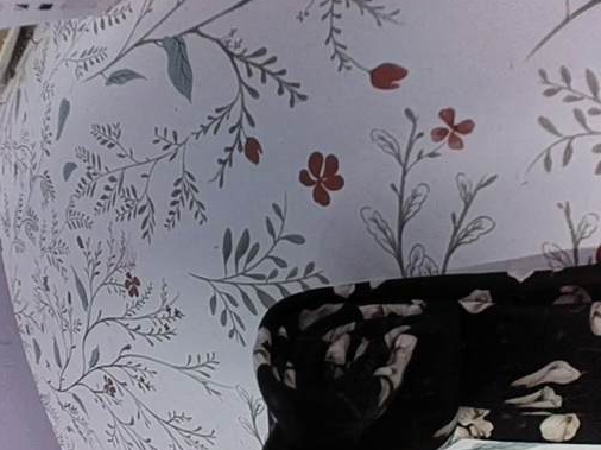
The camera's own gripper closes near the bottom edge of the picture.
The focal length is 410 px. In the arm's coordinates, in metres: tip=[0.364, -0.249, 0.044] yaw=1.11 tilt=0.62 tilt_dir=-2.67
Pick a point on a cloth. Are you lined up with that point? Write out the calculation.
Cloth: at (377, 372)
Where the gripper would land if it went straight down: (384, 377)
Offset right in the picture ≈ 0.013 m
Offset up in the picture ≈ 0.022 m
Picture right, in the arm's axes = (cos(yaw), sin(yaw)) = (cos(1.11), sin(1.11)) = (0.445, 0.896)
Picture up, in the arm's axes = (-sin(yaw), cos(yaw)) = (-0.896, 0.445)
Move = offset right × picture right + offset up × picture up = 0.013 × (0.445, 0.896) + 0.022 × (-0.896, 0.445) = (-0.014, 0.021) m
New position = tip + move = (0.364, -0.249) + (-0.014, 0.021) = (0.350, -0.228) m
Length of the move = √((-0.014)² + 0.021²) = 0.025 m
Lined up (within 0.02 m)? 0.025 ≥ 0.02, so no
